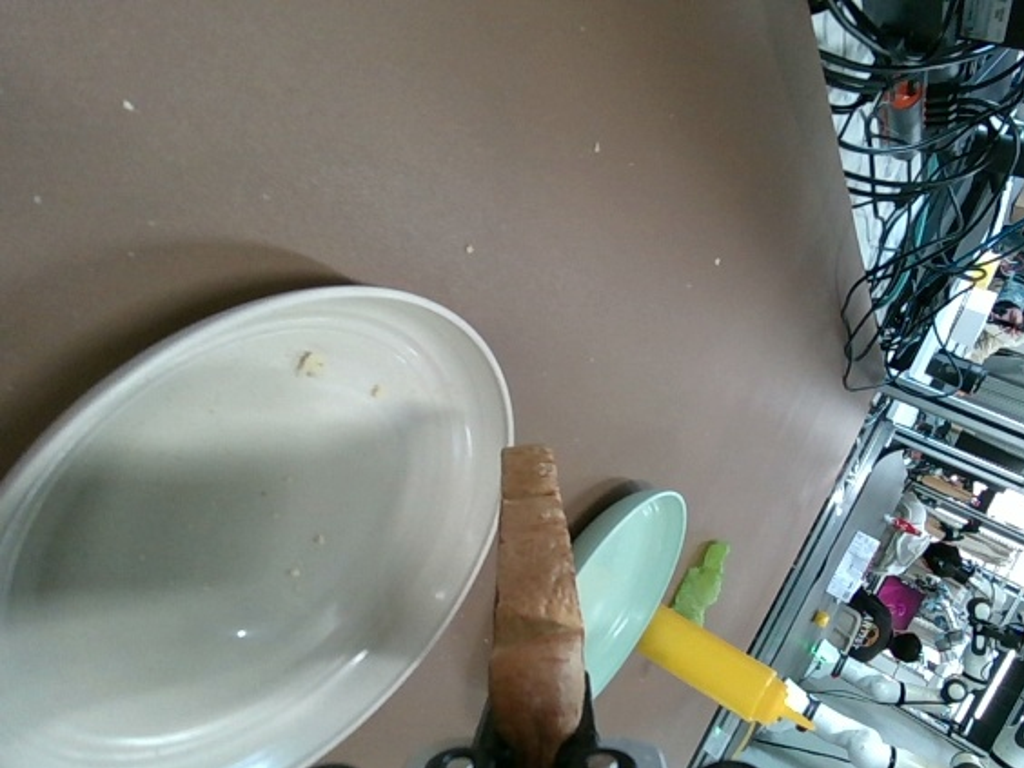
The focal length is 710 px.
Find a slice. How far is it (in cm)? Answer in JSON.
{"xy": [541, 600], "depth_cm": 14.6}
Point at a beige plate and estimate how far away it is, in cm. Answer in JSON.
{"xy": [235, 563], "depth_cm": 23.1}
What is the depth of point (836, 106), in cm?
53.7
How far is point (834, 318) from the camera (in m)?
0.833
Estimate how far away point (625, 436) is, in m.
0.479
